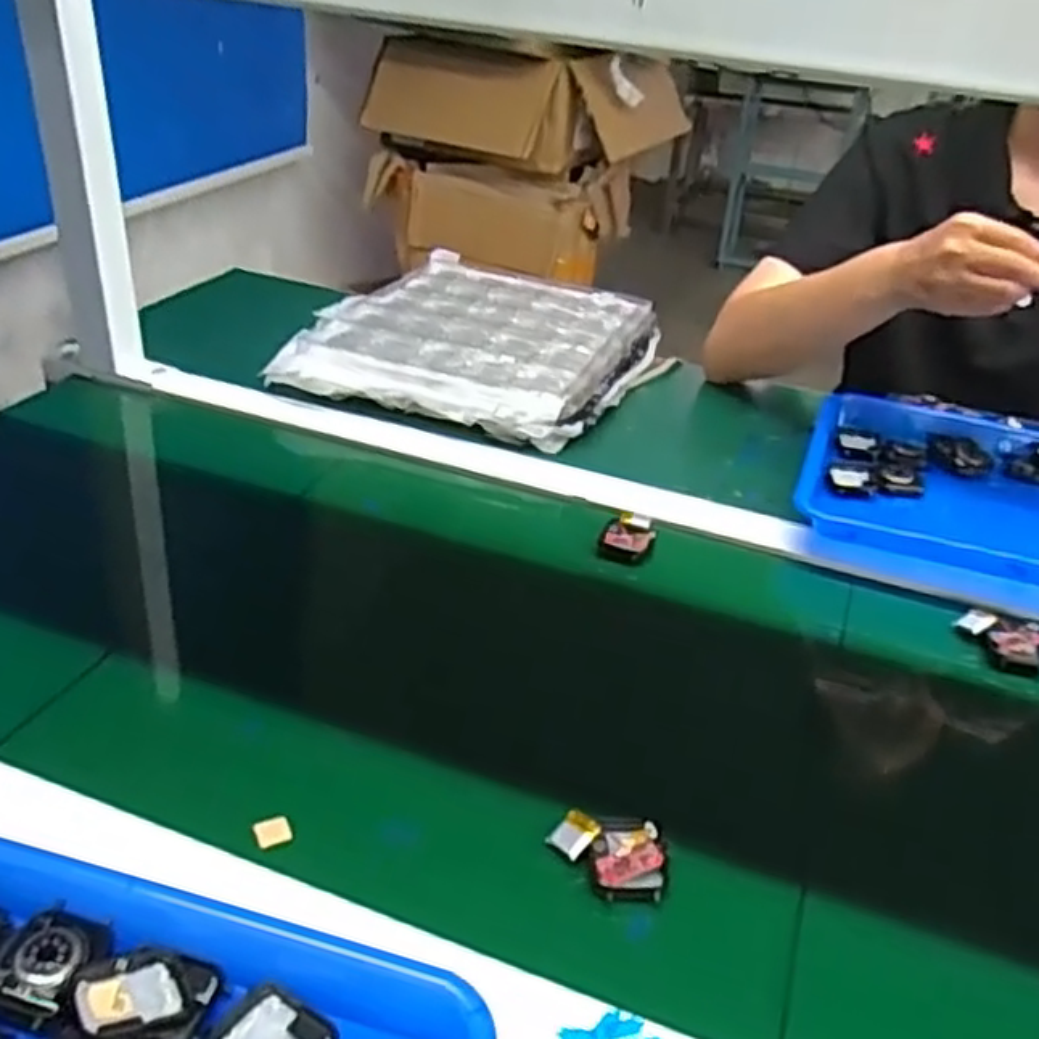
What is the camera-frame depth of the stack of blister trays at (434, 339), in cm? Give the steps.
Edges: (261, 375), (658, 332)
Real size parallel to the image plane ≈ 40.1 cm
Apparent size = √((658 − 261)² + (375 − 332)²) = 399 px
Focal length ≈ 980 px
Depth = focal length × real size / apparent size = 980 × 40.1 / 399 = 98.5 cm
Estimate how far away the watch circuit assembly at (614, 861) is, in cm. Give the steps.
Edges: (545, 843), (665, 843)
Real size parallel to the image plane ≈ 5.9 cm
Apparent size = 665 − 545 = 120 px
Depth = focal length × real size / apparent size = 980 × 5.9 / 120 = 48.2 cm
